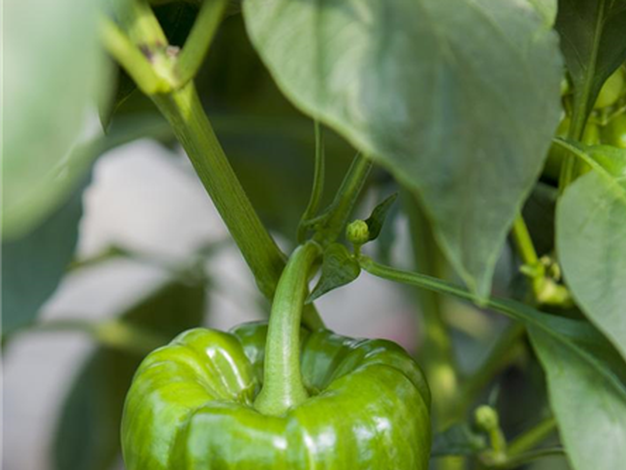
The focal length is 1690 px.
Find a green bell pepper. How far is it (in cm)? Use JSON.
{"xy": [278, 442], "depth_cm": 38.5}
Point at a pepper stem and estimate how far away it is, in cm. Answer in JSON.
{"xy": [286, 336], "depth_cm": 39.4}
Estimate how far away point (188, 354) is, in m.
0.41
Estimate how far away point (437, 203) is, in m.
0.35
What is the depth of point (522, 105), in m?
0.36
